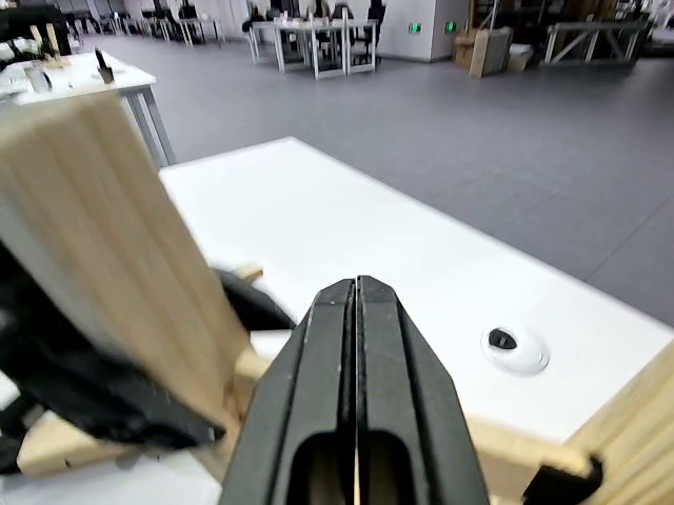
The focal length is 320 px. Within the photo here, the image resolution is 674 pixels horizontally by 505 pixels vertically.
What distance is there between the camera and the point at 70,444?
0.750 feet

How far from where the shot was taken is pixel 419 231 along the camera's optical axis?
1.510 ft

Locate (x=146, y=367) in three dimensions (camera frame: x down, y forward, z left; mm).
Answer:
(29, 94, 59)

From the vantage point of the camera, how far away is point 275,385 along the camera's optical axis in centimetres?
6.2

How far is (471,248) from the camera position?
0.42 m

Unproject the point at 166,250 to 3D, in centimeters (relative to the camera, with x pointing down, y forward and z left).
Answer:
(-0.5, 9.8, 5.6)

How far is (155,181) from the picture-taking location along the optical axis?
0.307ft

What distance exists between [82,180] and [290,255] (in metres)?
0.36

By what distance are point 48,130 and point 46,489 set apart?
28.8cm

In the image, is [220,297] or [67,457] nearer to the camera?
[220,297]

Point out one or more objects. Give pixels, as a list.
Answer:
- round cable grommet (513,350)

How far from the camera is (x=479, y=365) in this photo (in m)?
0.29

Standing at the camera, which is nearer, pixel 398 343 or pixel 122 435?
pixel 398 343

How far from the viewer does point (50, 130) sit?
6.9cm

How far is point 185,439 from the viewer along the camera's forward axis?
0.09 meters

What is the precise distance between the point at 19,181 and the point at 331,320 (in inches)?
2.76

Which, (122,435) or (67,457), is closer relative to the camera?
(122,435)

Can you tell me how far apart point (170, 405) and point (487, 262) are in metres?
0.38
